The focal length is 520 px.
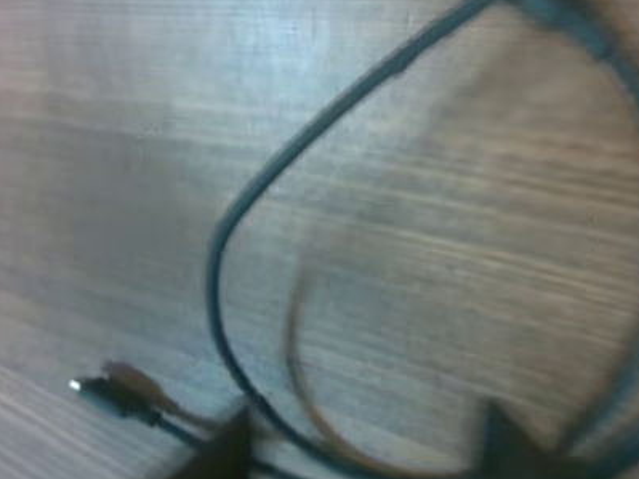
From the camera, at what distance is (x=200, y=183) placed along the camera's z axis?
0.602 ft

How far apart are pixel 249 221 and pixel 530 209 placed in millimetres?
90

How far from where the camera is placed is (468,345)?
14.4cm

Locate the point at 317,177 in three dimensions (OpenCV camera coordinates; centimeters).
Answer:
(0.0, -1.9, 16.0)

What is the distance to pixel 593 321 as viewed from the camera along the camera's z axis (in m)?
0.126

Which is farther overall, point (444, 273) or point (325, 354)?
point (325, 354)

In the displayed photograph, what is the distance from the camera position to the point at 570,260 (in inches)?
4.98

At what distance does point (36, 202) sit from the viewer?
230mm

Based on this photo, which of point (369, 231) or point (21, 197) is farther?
point (21, 197)

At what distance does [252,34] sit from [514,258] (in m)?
0.104

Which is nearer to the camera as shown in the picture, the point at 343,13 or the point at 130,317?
the point at 343,13

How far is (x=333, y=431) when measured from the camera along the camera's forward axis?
6.80 inches

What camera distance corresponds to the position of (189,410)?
0.205 meters

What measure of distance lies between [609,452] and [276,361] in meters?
0.105

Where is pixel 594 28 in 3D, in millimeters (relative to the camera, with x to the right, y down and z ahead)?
(65, -50, 115)

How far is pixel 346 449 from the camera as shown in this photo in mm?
171

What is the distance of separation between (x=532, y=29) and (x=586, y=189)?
42 mm

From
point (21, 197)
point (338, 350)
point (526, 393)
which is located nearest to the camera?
point (526, 393)

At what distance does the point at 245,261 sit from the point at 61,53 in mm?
111

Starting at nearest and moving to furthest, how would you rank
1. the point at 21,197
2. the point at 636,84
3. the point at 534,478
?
the point at 534,478, the point at 636,84, the point at 21,197

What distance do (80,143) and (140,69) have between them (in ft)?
0.139

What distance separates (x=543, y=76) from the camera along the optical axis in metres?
0.123

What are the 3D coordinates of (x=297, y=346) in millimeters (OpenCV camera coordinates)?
(-7, 36, 175)
